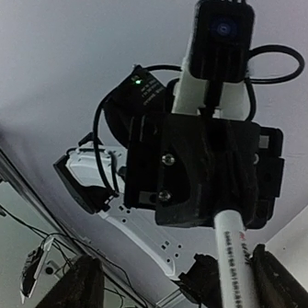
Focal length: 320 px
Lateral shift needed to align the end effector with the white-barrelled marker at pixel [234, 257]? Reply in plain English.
Probably 1.6 cm right.
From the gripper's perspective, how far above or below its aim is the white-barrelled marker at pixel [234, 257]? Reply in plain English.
Shift 1.1 cm up to line up.
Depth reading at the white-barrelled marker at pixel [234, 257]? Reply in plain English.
Maybe 8.5 cm.
